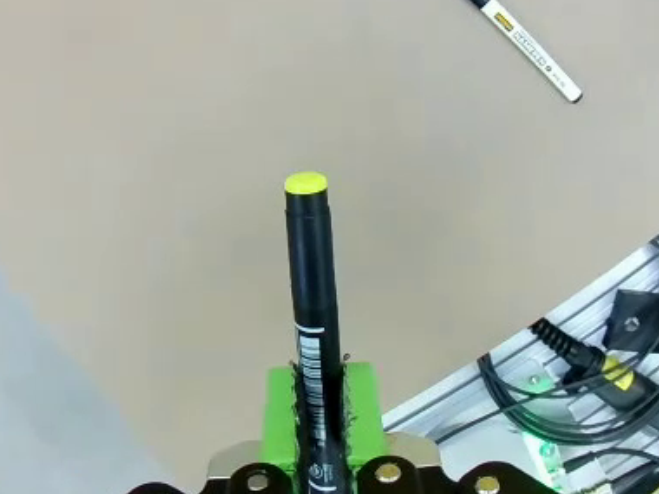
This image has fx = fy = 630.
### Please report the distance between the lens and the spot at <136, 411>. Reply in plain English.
46.5 cm, roughly.

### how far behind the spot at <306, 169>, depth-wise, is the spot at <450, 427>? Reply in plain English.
Around 20.4 cm, I think.

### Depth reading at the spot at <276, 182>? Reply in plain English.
Roughly 41.1 cm.

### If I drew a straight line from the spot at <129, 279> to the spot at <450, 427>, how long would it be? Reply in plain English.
Roughly 35.7 cm in a straight line.

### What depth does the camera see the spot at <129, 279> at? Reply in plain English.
I'd estimate 43.3 cm.

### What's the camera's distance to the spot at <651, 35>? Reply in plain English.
I'd estimate 37.6 cm.

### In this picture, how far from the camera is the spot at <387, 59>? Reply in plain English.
Its depth is about 38.6 cm.

